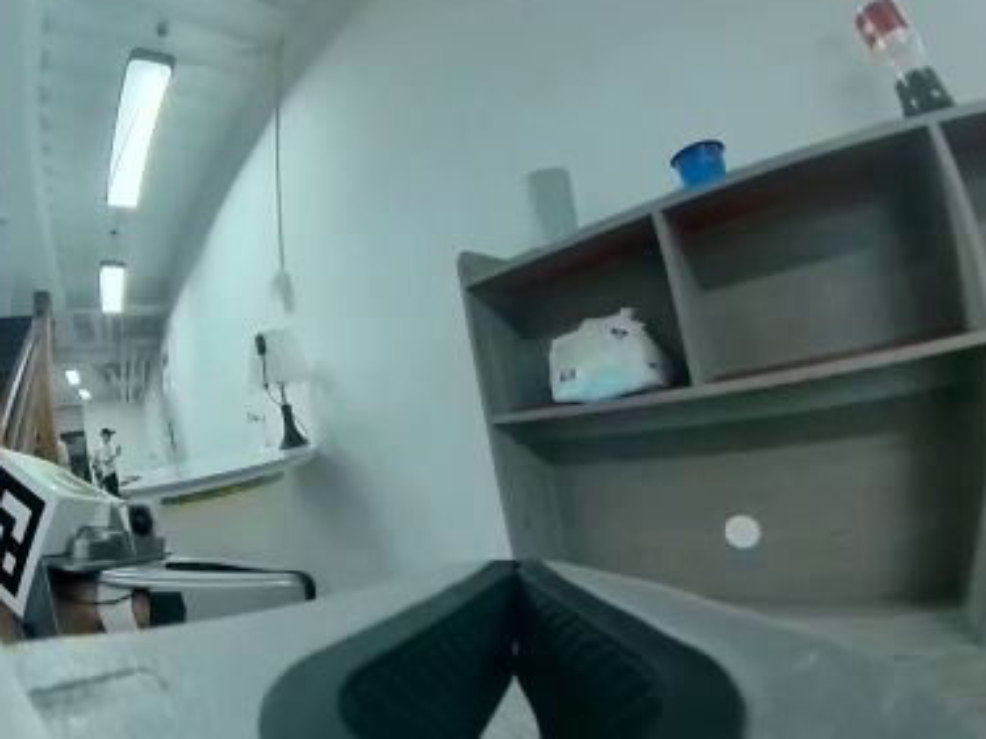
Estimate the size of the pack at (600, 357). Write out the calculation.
Physical span ≈ 14.2 cm
Edge pixels: (551, 367), (657, 346)
Span in the image = √((657 − 551)² + (367 − 346)²) = 108 px
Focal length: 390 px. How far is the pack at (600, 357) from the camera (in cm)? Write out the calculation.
Depth = focal length × physical span / span in the image = 390 × 14.2 / 108 = 51.3 cm
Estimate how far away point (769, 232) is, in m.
0.457
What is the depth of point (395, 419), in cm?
95.5
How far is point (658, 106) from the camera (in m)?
0.530
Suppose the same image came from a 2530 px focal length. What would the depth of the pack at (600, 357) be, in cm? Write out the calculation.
Depth = focal length × physical span / span in the image = 2530 × 14.2 / 108 = 332.6 cm
